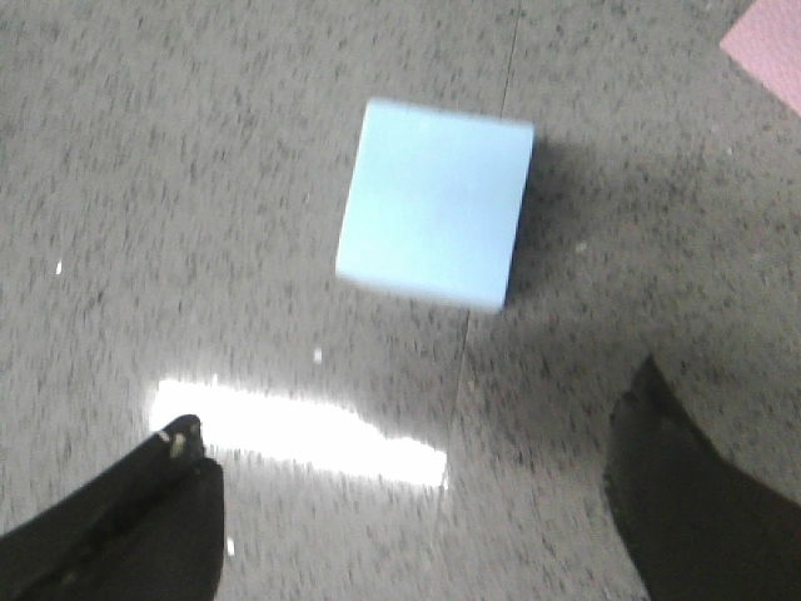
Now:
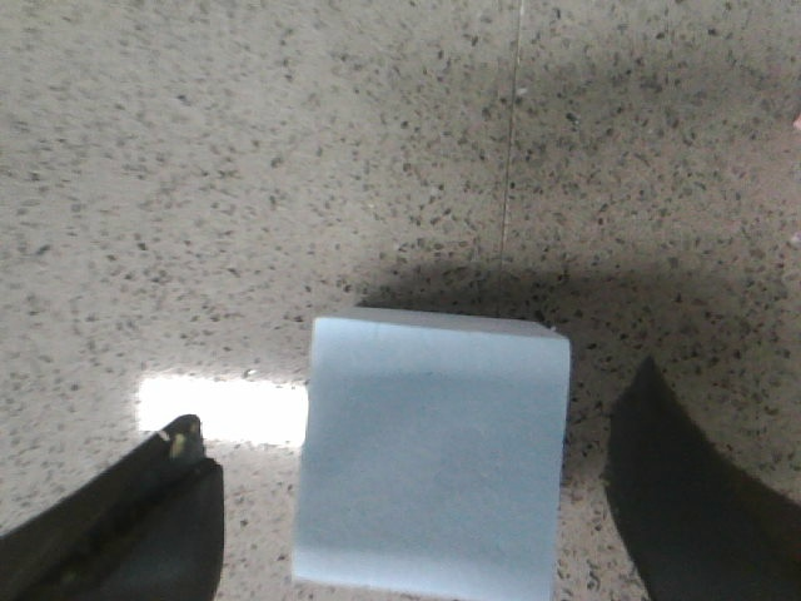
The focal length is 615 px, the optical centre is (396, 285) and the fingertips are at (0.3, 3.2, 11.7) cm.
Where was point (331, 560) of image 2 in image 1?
[362, 264]
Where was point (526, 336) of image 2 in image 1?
[505, 124]
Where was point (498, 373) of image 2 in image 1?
[484, 147]
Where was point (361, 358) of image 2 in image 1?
[394, 132]
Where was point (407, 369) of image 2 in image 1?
[424, 141]
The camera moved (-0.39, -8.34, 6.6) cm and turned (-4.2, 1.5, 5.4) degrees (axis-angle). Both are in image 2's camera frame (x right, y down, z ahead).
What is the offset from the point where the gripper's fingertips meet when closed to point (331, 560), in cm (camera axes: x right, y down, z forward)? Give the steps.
In image 1: (362, 264)
Lens distortion: small
Corrected for the turn = (362, 264) rotated by (4.2, -1.5, -5.4) degrees = (342, 223)
Disparity in y = 223 − 560 = -337 px
Pixels from centre = 223 − 285 = -62 px
Depth = (focal length × move down − pixels from centre × move ahead) ÷ disparity = (615 × (-8.34) − (-62) × 6.6) ÷ (-337) = (-5129.1 − (-409.2)) ÷ (-337) = -4719.9 ÷ (-337) = 14.0 cm
Right of the camera = (x − centre x) × depth ÷ focal length = (331 − 396) × 14.0 ÷ 615 = -1.5 cm
Down from the camera = (y − centre y) × depth ÷ focal length = (560 − 285) × 14.0 ÷ 615 = 6.3 cm
Offset = (right, down, depth) − fingertips = (-1.5, 6.3, 14.0) − (0.3, 3.2, 11.7) = (-1.8, 3.1, 2.3) cm
Is that point where the fingertips would close? no
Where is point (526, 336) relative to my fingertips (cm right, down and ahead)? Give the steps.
In image 1: (505, 124)
Lens distortion: small
Corrected for the turn = (505, 124) rotated by (4.2, -1.5, -5.4) degrees = (473, 67)
Disparity in y = 67 − 336 = -269 px
Pixels from centre = 67 − 285 = -218 px
Depth = (focal length × move down − pixels from centre × move ahead) ÷ disparity = (615 × (-8.34) − (-218) × 6.6) ÷ (-269) = (-5129.1 − (-1438.8)) ÷ (-269) = -3690.3 ÷ (-269) = 13.7 cm
Right of the camera = (x − centre x) × depth ÷ focal length = (526 − 396) × 13.7 ÷ 615 = 2.9 cm
Down from the camera = (y − centre y) × depth ÷ focal length = (336 − 285) × 13.7 ÷ 615 = 1.1 cm
Offset = (right, down, depth) − fingertips = (2.9, 1.1, 13.7) − (0.3, 3.2, 11.7) = (2.6, -2.1, 2.0) cm
Is that point where the fingertips would close? no
